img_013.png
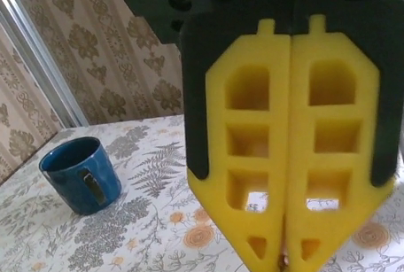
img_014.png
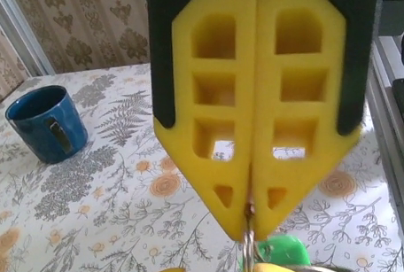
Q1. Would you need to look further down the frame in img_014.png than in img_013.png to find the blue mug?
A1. no

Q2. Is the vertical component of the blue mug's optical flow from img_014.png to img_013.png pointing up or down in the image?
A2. down

